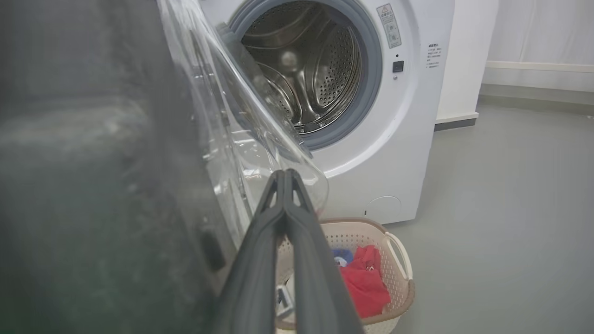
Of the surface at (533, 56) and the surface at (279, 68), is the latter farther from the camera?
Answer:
No
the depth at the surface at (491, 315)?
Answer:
46.8 cm
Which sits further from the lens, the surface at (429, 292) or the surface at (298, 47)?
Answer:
The surface at (298, 47)
